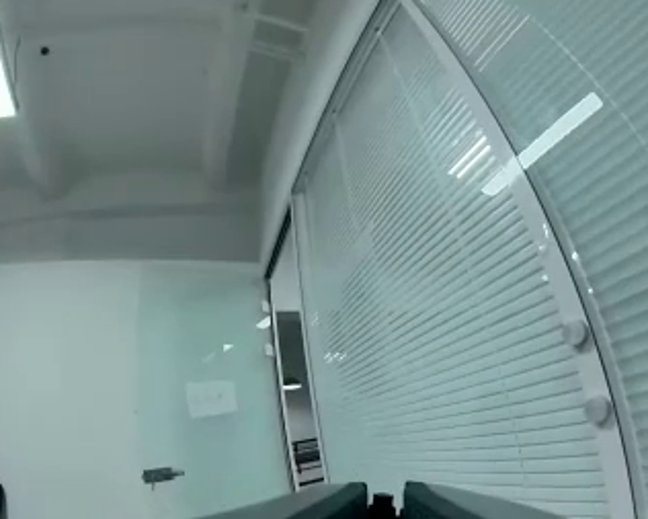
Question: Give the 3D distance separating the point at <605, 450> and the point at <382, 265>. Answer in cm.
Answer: 64.6

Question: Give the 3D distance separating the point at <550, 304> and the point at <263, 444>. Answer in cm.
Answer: 176.0

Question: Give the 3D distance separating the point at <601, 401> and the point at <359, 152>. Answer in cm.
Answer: 95.6

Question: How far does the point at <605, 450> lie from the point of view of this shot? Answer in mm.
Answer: 212

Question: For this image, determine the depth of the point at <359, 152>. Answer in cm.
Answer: 102.4

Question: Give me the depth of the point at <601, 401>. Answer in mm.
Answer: 230

